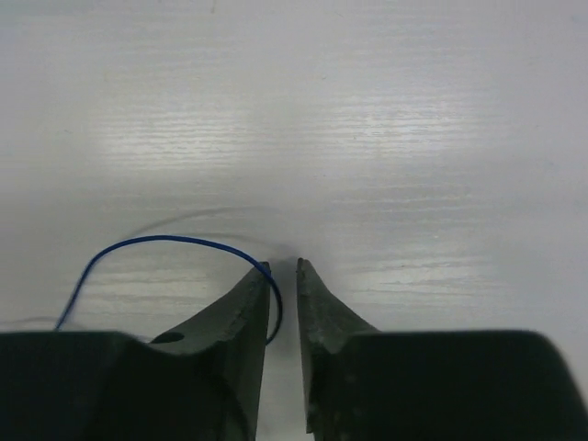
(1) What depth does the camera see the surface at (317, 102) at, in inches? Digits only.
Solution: 5.7
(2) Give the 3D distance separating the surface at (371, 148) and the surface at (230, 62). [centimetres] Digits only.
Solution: 6.6
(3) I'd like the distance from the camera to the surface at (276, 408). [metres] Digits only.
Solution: 0.165
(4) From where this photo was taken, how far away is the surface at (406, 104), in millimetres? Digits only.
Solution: 145
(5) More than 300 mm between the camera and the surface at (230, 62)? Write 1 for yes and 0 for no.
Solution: 0
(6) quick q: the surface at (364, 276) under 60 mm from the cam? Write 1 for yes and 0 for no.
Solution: 0
